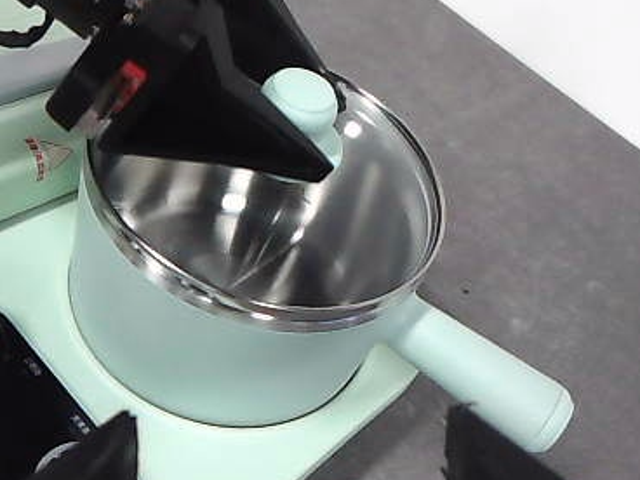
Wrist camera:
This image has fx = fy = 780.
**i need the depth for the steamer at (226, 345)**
Around 30.2 cm.

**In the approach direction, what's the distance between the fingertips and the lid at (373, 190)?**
Around 25.1 cm.

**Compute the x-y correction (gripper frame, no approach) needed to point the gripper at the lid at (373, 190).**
Right: 3.9 cm, down: 3.6 cm.

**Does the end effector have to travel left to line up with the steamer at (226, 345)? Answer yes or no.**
Yes.

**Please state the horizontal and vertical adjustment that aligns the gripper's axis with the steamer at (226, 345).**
Left: 2.5 cm, down: 7.2 cm.

